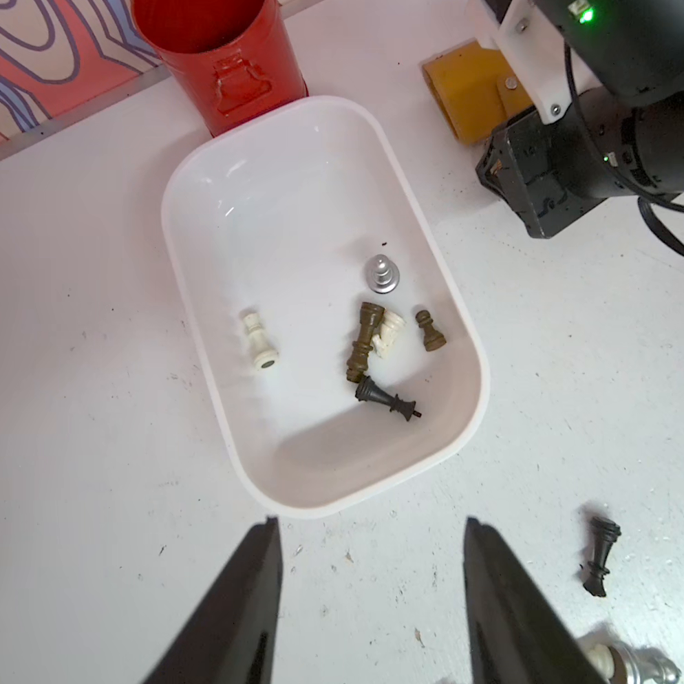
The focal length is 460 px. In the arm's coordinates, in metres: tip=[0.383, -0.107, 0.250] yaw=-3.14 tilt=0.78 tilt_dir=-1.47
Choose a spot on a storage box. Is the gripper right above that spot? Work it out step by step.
Storage box: pixel (325, 477)
Spot straight below the gripper: (396, 482)
Error right in the picture ≈ -0.051 m
Error up in the picture ≈ -0.001 m
Picture right, in the arm's axes = (cos(yaw), sin(yaw)) = (cos(-3.14), sin(-3.14)) = (-1.000, -0.002)
Picture up, in the arm's axes = (-sin(yaw), cos(yaw)) = (0.002, -1.000)
Move = error right * picture right + error up * picture up = -0.051 * (-1.000, -0.002) + (-0.001) * (0.002, -1.000) = (0.051, 0.001) m
New position = tip + move = (0.383, -0.107) + (0.051, 0.001) = (0.434, -0.106) m
Length of the move = sqrt(0.051^2 + 0.001^2) = 0.051 m
Lined up (within 0.02 m)? 0.051 >= 0.02, so no
